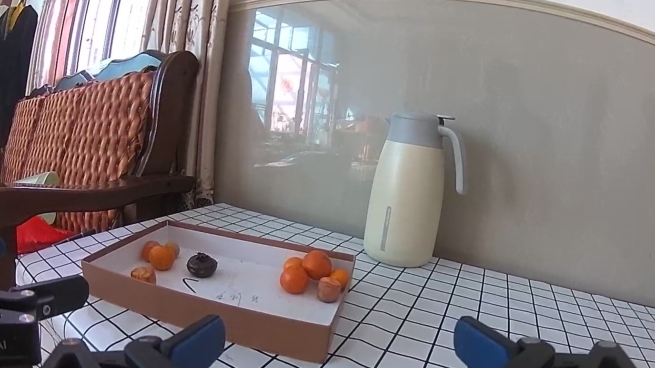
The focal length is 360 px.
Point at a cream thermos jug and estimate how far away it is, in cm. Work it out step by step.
Position in the image: (404, 193)
Endpoints: (404, 267), (433, 114)
Size in the image = √((433 - 404)² + (267 - 114)²) = 156 px
Physical size ≈ 27.4 cm
Distance = focal length · physical size / size in the image = 360 · 27.4 / 156 = 63.2 cm
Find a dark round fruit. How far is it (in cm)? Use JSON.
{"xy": [202, 265], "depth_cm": 48.2}
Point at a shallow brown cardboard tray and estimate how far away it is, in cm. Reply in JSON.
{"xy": [235, 316], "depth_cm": 34.8}
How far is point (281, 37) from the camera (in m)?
0.792
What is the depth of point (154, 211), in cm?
81.2
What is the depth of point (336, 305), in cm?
47.3
